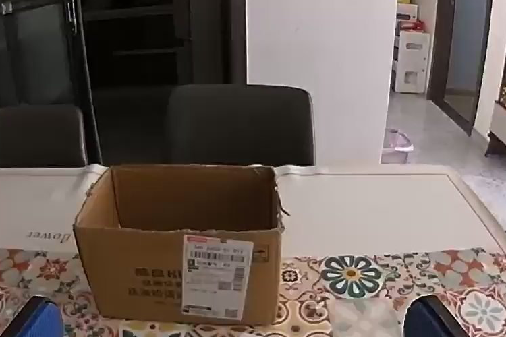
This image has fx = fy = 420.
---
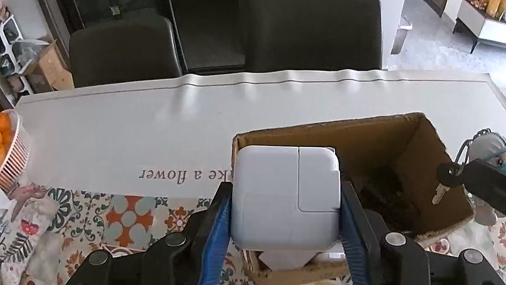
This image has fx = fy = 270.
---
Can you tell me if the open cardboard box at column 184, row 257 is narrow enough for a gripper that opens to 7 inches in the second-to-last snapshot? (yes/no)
no
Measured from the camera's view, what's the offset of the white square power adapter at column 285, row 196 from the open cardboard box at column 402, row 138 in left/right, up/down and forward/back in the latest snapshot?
6.2 inches to the left; 0.2 inches down; 9.2 inches back
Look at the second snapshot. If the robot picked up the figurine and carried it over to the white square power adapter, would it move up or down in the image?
down
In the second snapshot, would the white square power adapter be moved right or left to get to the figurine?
right
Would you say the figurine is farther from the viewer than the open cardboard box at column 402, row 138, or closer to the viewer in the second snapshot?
closer
